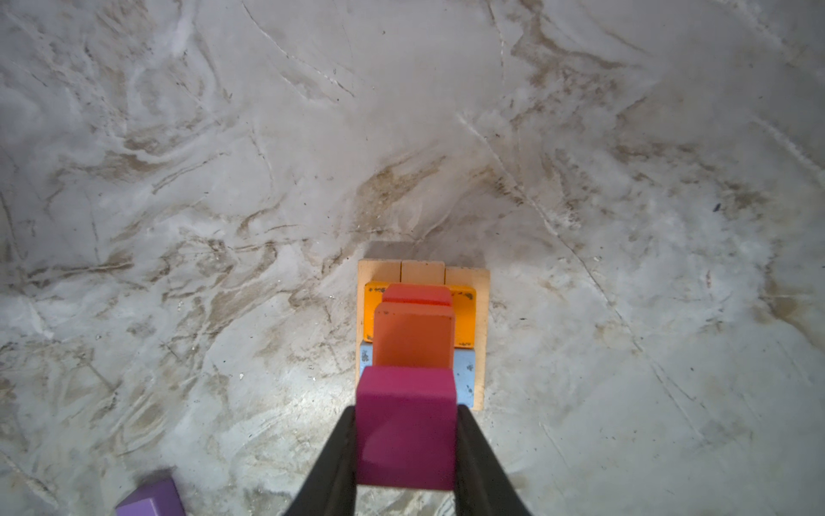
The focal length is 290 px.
viewer distance to the magenta cube located at x=405, y=398: 8.5 cm
farther from viewpoint the orange block located at x=414, y=339 vs the purple cube located at x=153, y=500: the purple cube
true width of the magenta cube located at x=405, y=398: 2.9 cm
the orange block located at x=414, y=339 → the purple cube located at x=153, y=500 length: 21.8 cm
